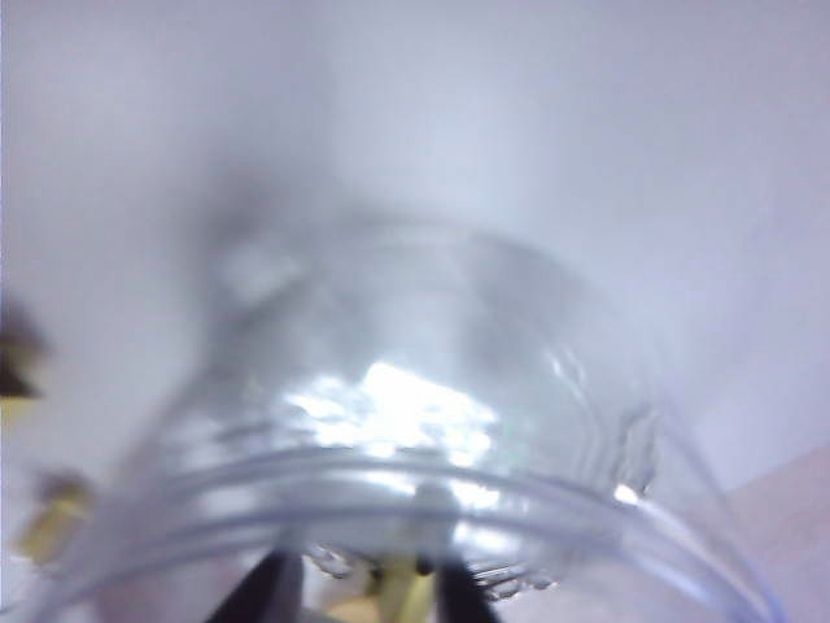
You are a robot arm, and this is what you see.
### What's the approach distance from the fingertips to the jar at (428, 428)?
Roughly 0.031 meters

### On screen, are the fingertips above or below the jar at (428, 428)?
Below

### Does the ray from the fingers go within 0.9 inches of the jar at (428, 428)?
Yes

